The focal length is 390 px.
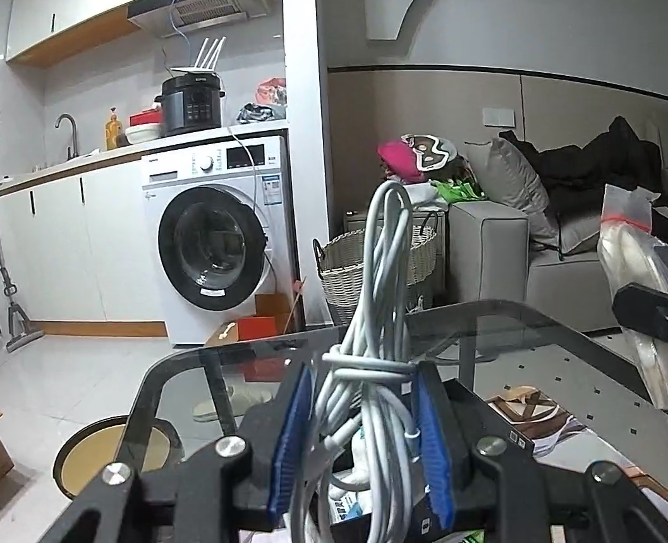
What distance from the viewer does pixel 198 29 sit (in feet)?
5.71

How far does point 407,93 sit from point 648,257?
6.211 ft

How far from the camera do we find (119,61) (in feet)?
5.85

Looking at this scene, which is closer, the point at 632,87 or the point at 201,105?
the point at 201,105

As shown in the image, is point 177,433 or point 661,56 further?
point 661,56

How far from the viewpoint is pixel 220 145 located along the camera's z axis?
135.8cm

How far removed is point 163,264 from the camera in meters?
1.45

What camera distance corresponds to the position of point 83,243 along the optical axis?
1584mm

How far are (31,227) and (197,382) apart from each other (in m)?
1.76

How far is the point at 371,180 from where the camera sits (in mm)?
1879

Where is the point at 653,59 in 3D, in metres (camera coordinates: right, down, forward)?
(1.971, -1.353, 1.533)

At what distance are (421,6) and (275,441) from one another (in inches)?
84.67

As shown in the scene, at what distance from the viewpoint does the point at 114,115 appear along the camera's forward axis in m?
1.76

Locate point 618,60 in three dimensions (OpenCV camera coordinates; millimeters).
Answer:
(1653, -1267, 1579)

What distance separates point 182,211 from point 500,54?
1.73m

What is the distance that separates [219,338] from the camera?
4.342ft

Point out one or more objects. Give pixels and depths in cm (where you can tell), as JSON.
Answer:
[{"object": "grey sofa", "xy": [548, 256], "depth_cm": 125.2}, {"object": "glass table", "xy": [542, 332]}, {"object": "washing machine", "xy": [217, 237], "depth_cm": 150.0}]
